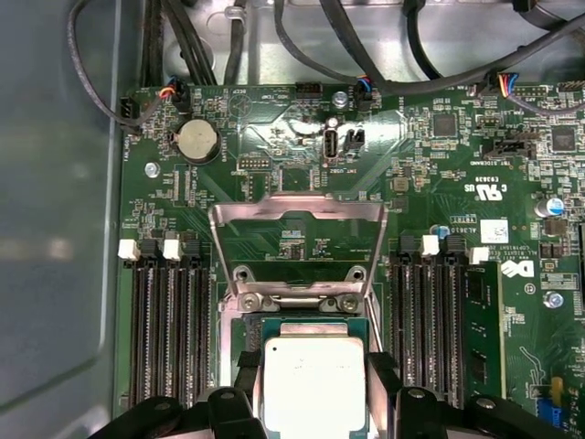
what is distance of the cover located at column 248, row 206 to the camera
Answer in centimeters.
Answer:
17.4 cm.
What's the depth of the point at column 359, row 292 in this frame? Answer in centimeters.
Answer:
16.9 cm.
Relative to the camera, is the point at column 150, row 85 farther off than the point at column 103, row 83? (Y/N)
Answer:
Y.
